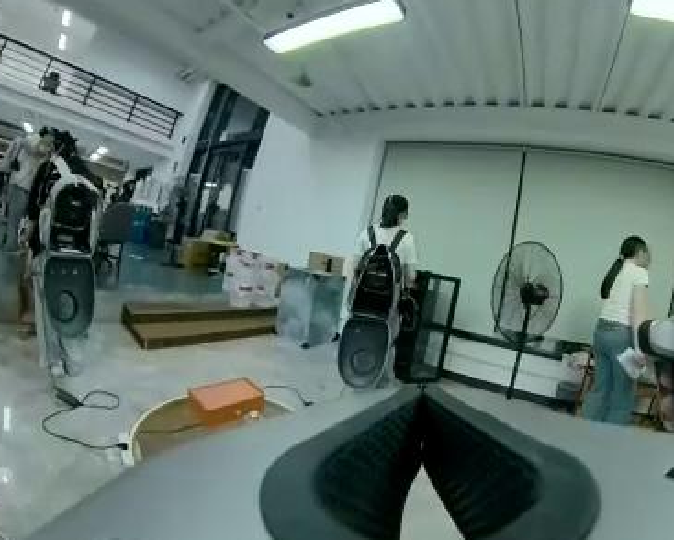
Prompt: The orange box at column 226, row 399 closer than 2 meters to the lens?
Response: Yep.

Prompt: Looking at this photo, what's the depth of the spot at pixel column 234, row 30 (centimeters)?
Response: Approx. 218.9 centimeters.

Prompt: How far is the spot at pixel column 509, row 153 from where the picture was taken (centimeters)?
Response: Approx. 246.9 centimeters.

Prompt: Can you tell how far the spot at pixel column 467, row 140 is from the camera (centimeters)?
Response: Approx. 266.8 centimeters.

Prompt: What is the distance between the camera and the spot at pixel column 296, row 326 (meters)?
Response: Approx. 3.147 meters.

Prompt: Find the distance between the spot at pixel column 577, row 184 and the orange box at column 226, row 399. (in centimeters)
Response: Approx. 325.6 centimeters.

